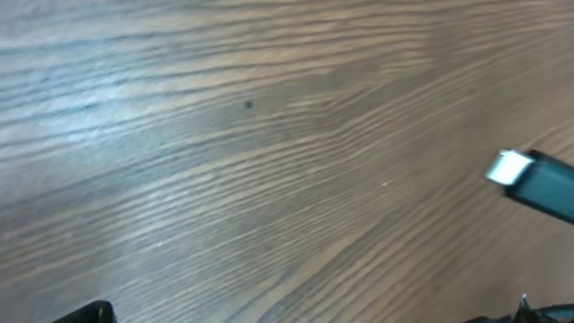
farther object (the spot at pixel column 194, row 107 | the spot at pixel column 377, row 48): the spot at pixel column 377, row 48
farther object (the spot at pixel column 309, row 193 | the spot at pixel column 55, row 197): the spot at pixel column 309, row 193
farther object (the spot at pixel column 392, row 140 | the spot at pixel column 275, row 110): the spot at pixel column 392, row 140
